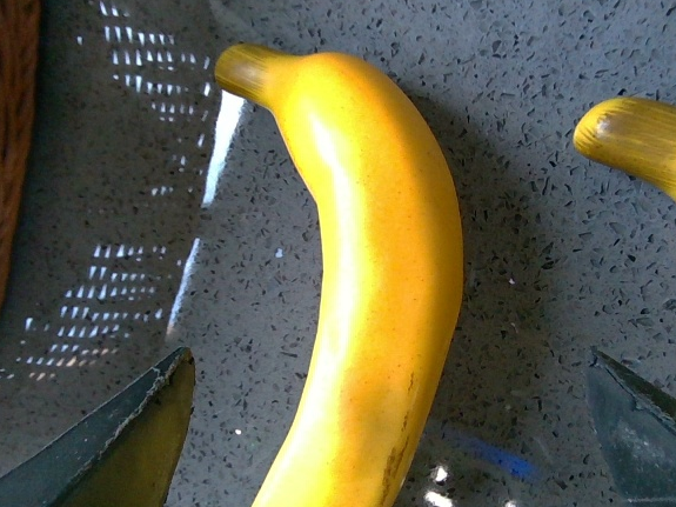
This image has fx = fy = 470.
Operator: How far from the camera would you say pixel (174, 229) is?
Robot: 174 millimeters.
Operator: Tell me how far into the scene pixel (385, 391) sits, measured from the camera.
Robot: 109 millimeters.
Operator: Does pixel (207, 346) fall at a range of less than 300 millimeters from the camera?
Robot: Yes.
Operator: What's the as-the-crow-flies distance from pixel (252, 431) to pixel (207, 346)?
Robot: 35 millimeters.
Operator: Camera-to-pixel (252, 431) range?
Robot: 168 millimeters.
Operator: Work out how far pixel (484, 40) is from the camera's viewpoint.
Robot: 133 millimeters.
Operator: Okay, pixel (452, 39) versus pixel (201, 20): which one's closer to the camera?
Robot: Pixel (452, 39).
